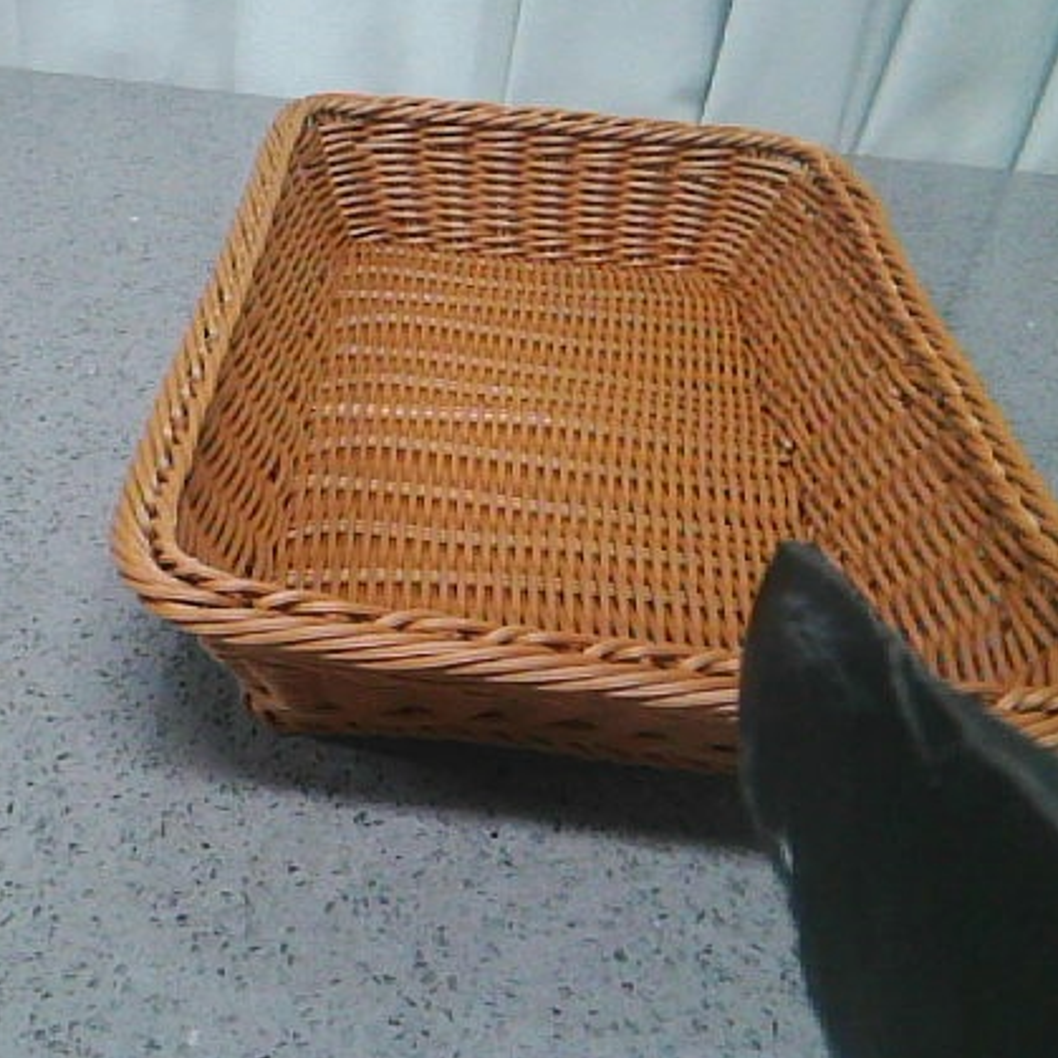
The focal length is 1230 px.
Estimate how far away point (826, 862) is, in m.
0.089
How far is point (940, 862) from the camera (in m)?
0.078
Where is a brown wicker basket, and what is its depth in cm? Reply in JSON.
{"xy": [559, 435], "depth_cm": 43.5}
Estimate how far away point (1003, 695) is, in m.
0.272
